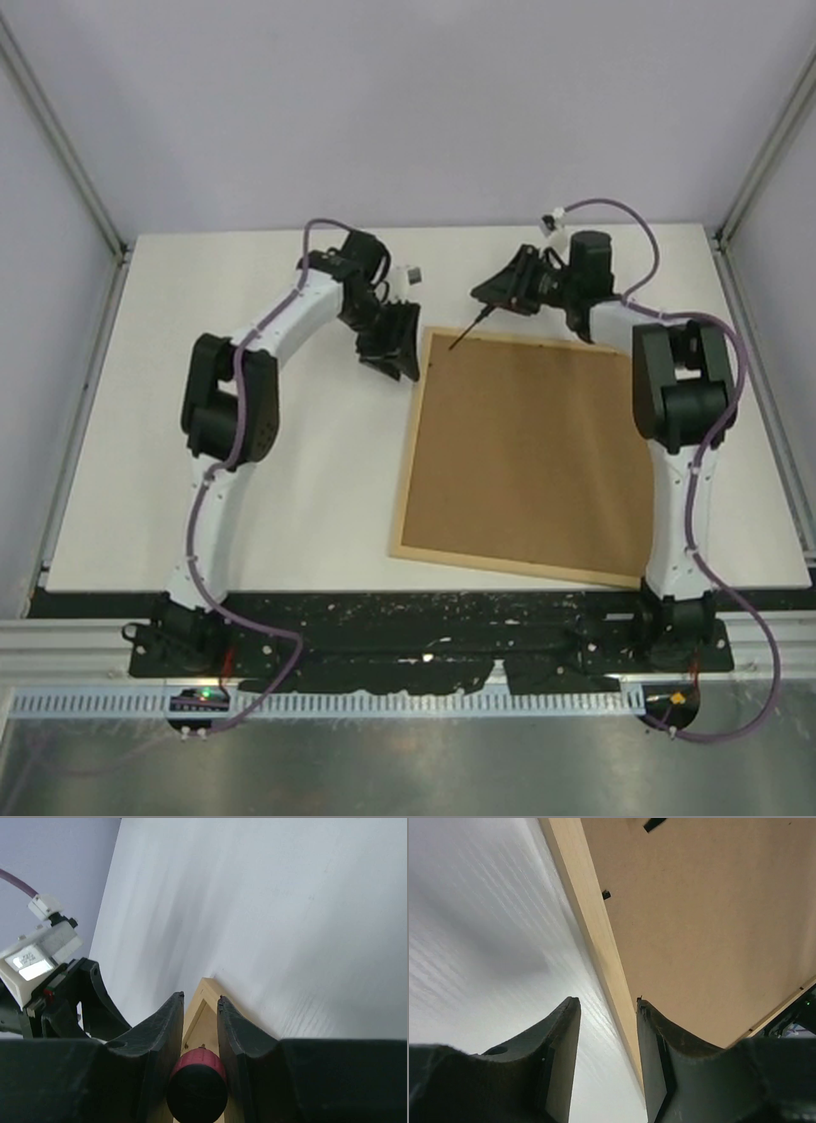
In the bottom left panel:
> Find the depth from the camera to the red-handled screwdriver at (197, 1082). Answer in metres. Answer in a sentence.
Looking through the camera, the red-handled screwdriver at (197, 1082) is about 0.08m away.
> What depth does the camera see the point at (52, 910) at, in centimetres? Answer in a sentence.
Seen from the camera, the point at (52, 910) lies at a depth of 21cm.
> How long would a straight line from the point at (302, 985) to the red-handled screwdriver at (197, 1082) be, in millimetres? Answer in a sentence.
The distance from the point at (302, 985) to the red-handled screwdriver at (197, 1082) is 118mm.
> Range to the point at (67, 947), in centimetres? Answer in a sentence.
The camera sees the point at (67, 947) at a depth of 19cm.
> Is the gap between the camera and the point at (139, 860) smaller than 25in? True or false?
True.
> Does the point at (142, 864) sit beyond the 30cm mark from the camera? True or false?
True.
